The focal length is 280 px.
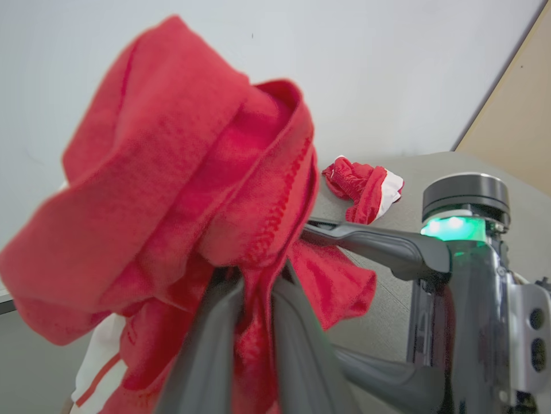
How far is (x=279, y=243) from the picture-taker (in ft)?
0.275

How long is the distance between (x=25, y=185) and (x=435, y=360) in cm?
62.5

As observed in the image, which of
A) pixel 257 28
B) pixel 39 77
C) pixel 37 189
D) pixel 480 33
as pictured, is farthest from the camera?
pixel 480 33

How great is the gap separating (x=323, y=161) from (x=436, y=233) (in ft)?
2.705

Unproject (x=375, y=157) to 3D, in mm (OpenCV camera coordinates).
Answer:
(400, -199, 1178)

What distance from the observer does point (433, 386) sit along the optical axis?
11.3 cm

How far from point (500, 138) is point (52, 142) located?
1.637 metres

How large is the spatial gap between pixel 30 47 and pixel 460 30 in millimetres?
1240

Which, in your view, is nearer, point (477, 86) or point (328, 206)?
point (328, 206)

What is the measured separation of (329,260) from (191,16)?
0.537 meters

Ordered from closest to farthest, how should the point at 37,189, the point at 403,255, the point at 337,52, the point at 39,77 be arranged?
the point at 403,255 < the point at 39,77 < the point at 37,189 < the point at 337,52

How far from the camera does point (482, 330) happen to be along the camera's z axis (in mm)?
117

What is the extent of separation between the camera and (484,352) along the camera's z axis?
0.114 meters

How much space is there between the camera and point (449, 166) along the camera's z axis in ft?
3.081

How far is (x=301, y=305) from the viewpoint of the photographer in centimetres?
7.4

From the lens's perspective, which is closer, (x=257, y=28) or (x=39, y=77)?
(x=39, y=77)

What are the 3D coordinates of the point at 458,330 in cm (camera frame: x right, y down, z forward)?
(7.7, 5.2, 12.1)

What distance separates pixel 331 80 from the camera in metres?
0.788

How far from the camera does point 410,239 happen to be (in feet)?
0.456

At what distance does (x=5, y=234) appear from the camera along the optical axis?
0.471 metres

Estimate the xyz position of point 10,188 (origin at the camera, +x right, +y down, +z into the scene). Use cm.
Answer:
(-46.8, -3.5, 44.1)

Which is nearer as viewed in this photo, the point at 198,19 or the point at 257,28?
the point at 198,19

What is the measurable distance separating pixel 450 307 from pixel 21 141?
23.47 inches
